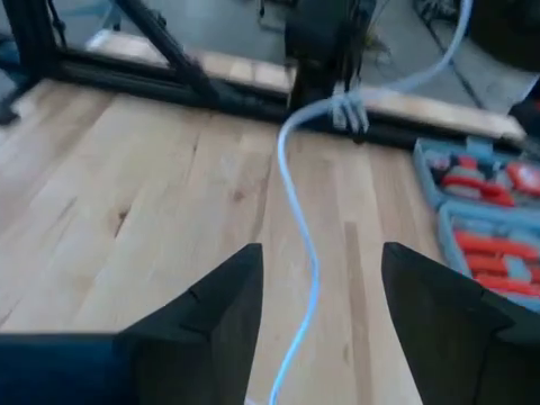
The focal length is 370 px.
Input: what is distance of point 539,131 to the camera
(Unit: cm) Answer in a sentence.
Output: I'd say 185.8 centimetres.
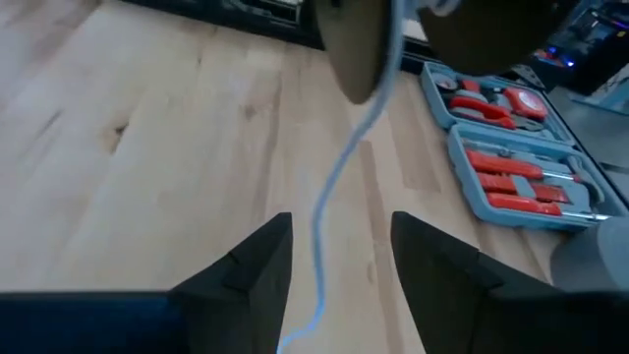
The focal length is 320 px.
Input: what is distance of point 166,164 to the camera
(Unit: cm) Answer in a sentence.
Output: I'd say 26.4 centimetres.
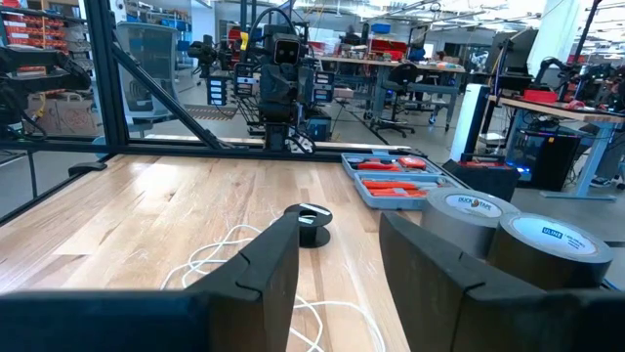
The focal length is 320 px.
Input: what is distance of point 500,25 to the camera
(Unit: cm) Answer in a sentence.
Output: I'd say 463.2 centimetres.
